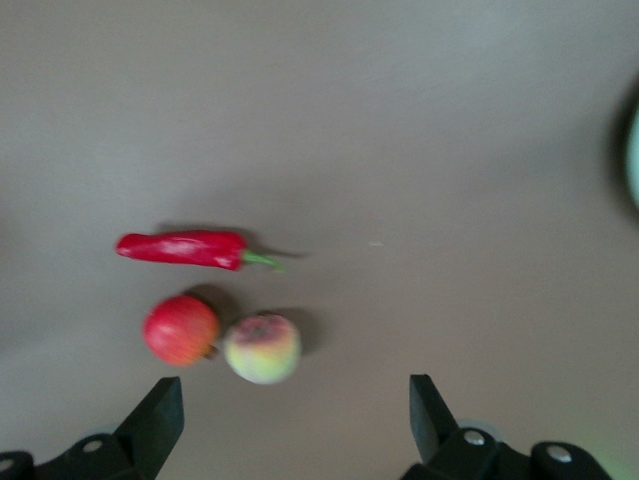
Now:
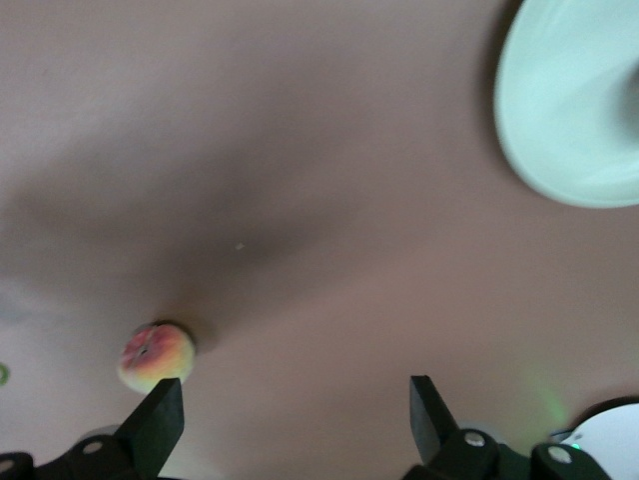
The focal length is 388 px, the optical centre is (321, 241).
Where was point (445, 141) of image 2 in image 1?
[585, 171]
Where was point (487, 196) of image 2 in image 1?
[611, 225]
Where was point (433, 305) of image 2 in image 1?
[544, 329]
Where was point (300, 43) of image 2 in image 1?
[490, 75]
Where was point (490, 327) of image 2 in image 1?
[593, 362]
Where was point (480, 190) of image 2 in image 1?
[606, 218]
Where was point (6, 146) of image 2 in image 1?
[217, 118]
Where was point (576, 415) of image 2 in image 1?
out of view
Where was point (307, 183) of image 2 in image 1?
[462, 190]
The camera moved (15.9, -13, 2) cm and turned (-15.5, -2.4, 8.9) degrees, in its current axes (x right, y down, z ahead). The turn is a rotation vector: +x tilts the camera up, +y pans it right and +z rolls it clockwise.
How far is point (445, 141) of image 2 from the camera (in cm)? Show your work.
Same point in image 1: (585, 171)
Lens distortion: small
Without the rotation = (585, 171) rotated by (15.5, 2.4, -8.9) degrees = (616, 1)
Shift in x = 616 - 445 = 171 px
Pixels from centre = 616 - 321 = 295 px
Depth = (focal length * move right - pixels from centre * move ahead) / shift = (388 * 15.9 - 295 * 2) / 171 = (6169.2 - 590) / 171 = 5579.2 / 171 = 32.6 cm
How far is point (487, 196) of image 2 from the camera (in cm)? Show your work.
Same point in image 1: (611, 225)
Lens distortion: small
Without the rotation = (611, 225) rotated by (15.5, 2.4, -8.9) degrees = (643, 62)
Shift in x = 643 - 487 = 156 px
Pixels from centre = 643 - 321 = 322 px
Depth = (focal length * move right - pixels from centre * move ahead) / shift = (388 * 15.9 - 322 * 2) / 156 = (6169.2 - 644) / 156 = 5525.2 / 156 = 35.4 cm
